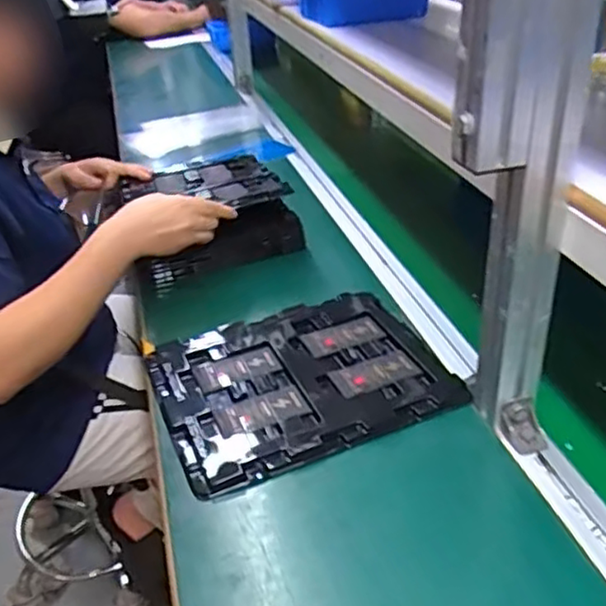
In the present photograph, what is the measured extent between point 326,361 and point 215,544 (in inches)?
9.10

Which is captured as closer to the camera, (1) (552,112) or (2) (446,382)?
(1) (552,112)

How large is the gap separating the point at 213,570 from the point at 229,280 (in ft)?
1.502

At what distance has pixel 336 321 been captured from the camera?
75.4 centimetres

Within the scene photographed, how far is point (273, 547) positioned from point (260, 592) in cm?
3.8

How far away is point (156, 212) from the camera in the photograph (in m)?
0.785

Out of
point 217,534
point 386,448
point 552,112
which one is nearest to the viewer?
point 552,112

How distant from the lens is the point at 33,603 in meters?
1.241

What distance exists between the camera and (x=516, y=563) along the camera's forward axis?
48.2 cm

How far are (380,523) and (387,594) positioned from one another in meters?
0.059

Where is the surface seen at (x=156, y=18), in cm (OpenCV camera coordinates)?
(-47.5, -92.0, 213.4)

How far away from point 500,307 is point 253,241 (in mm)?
420

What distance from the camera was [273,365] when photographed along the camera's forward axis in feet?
2.265

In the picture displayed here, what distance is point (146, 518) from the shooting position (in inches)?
45.77

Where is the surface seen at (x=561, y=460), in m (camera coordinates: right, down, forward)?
(0.224, 0.137, 0.573)

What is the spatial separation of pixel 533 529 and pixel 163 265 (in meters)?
0.530

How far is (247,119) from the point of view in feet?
4.682

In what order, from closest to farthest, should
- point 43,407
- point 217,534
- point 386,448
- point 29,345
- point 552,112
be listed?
point 552,112
point 217,534
point 386,448
point 29,345
point 43,407

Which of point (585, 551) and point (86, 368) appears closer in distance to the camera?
point (585, 551)

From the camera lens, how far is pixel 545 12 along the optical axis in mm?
423

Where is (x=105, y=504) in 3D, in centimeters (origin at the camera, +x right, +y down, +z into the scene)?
(-36.2, 36.8, 120.4)

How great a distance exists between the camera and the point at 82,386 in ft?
3.198

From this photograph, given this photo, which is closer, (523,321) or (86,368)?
(523,321)
